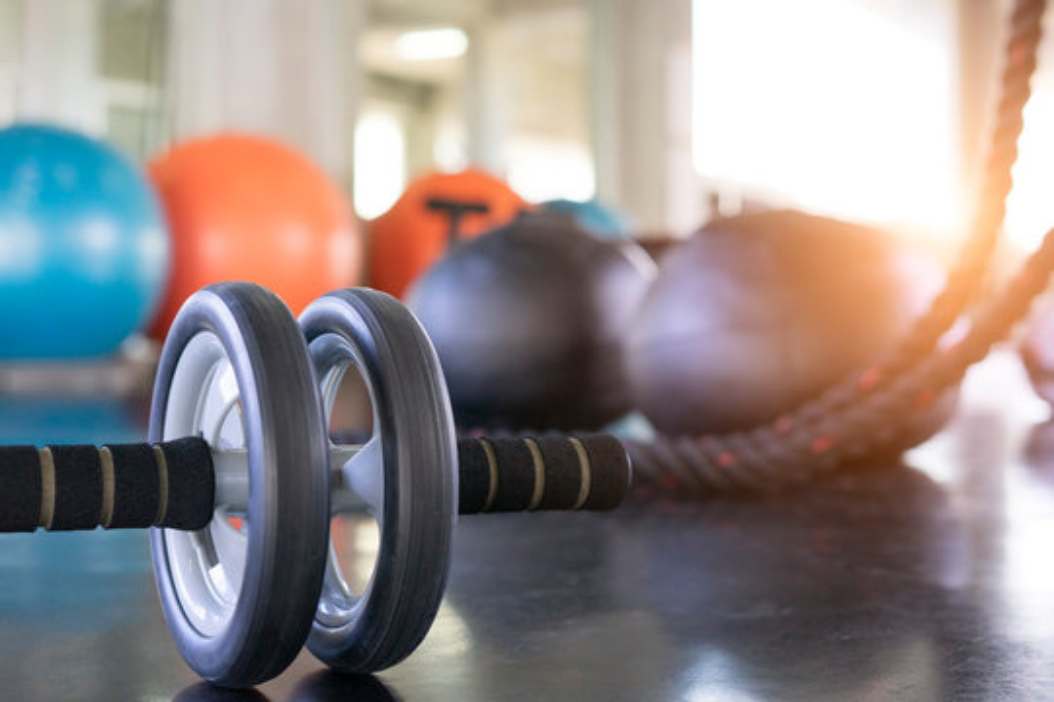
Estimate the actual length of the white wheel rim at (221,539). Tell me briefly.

Roughly 0.153 m.

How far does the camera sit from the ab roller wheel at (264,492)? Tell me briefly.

Estimated at 0.771 m.

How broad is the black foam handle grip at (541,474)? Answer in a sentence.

My estimate is 0.034 m.

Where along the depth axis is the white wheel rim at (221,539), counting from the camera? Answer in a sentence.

That's 0.853 m.

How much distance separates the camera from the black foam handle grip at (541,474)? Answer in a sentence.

Its depth is about 0.833 m.

